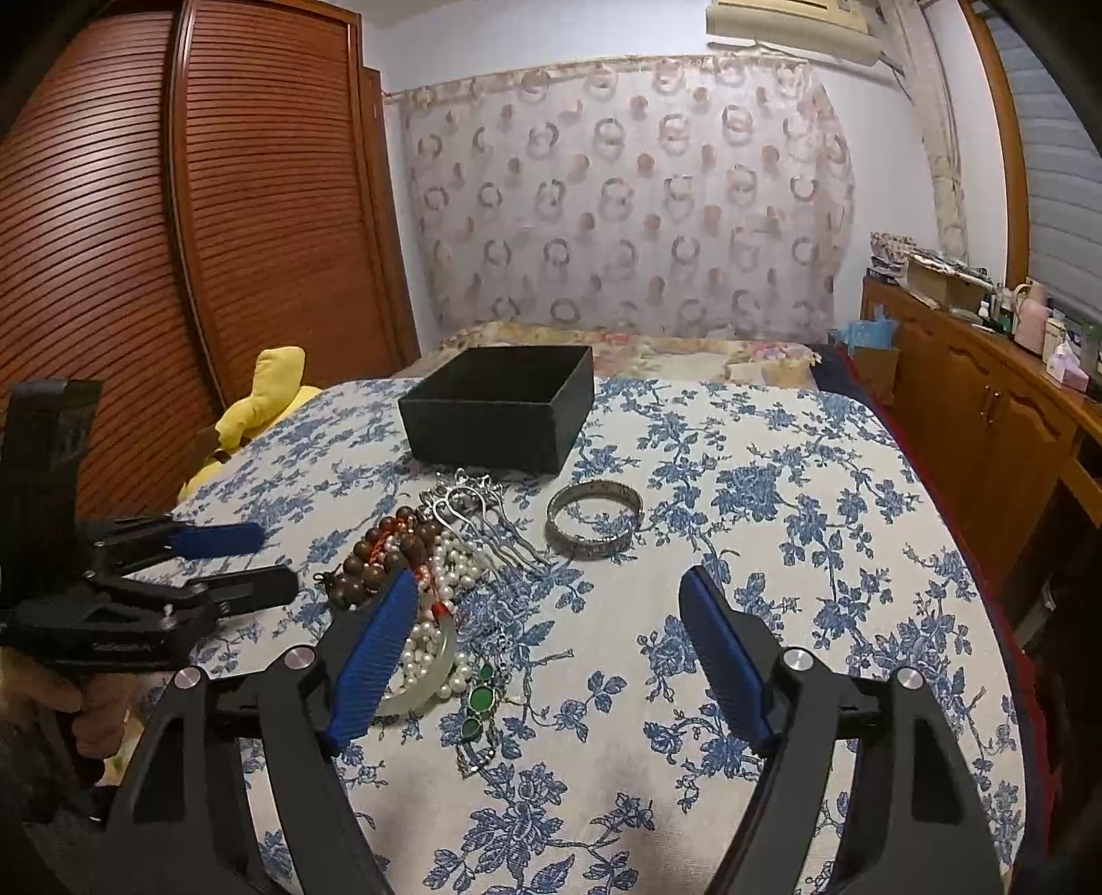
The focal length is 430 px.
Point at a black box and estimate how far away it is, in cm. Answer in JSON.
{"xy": [514, 405], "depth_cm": 28.5}
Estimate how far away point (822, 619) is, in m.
0.175
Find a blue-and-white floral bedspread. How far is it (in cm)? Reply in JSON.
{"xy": [618, 784], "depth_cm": 12.8}
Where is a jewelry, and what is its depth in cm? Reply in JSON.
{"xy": [579, 548], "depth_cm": 24.3}
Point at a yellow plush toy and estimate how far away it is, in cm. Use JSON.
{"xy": [281, 393], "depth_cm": 66.1}
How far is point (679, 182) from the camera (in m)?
1.632
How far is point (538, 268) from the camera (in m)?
2.053
